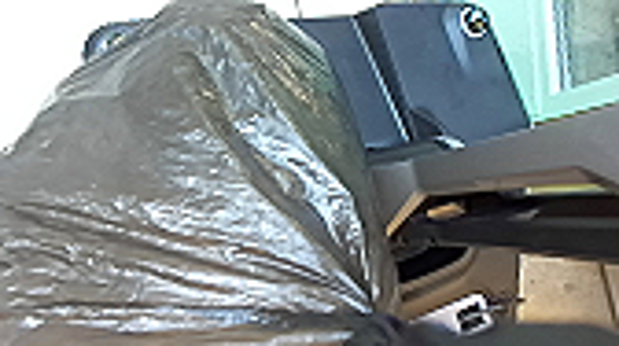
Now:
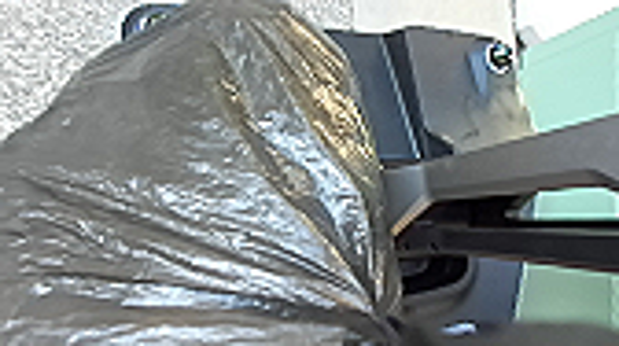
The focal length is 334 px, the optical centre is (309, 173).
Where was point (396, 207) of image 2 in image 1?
[388, 203]
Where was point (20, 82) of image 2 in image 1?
out of view
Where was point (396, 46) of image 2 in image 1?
[369, 25]
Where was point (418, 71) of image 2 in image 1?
[394, 50]
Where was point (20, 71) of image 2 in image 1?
out of view
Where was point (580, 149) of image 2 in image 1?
[571, 145]
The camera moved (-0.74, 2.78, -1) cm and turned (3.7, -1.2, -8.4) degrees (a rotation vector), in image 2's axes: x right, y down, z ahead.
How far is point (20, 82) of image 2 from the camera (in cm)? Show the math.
In image 1: out of view, so can't triangulate
Depth ≈ 61.7 cm
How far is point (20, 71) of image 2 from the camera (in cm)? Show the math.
In image 1: out of view, so can't triangulate
Depth ≈ 61.8 cm
